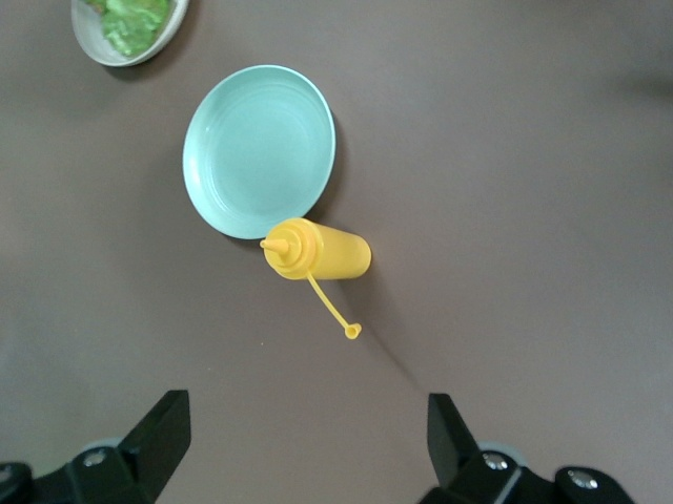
Q: Could you estimate how far the mint-green plate near x=260, y=142 is from the fingertips of the gripper?
a) 9.7 centimetres
b) 38.0 centimetres
c) 19.2 centimetres
A: b)
Q: Could you estimate how far the yellow squeeze bottle near x=302, y=249 is from the fingertips of the gripper?
a) 8.7 centimetres
b) 14.6 centimetres
A: b)
